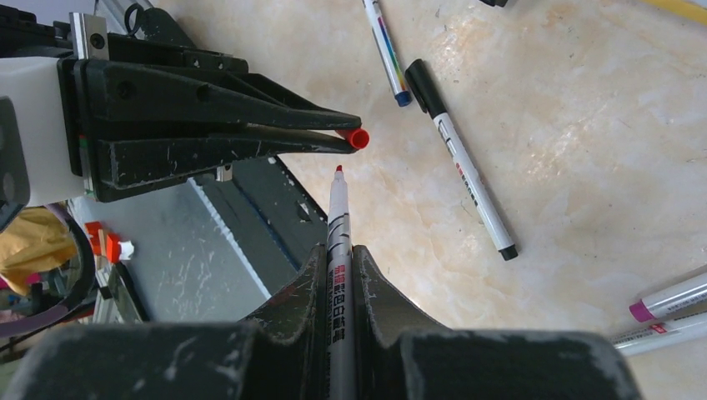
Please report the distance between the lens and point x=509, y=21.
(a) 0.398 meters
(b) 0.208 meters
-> b
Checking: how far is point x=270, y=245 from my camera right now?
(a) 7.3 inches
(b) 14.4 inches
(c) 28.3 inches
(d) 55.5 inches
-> b
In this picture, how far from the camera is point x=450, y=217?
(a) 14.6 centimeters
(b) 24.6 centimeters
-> b
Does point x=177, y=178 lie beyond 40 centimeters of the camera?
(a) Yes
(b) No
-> b
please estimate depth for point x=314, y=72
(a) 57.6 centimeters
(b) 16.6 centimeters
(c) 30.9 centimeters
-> c
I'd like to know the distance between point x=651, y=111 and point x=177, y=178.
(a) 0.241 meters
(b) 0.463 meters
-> a
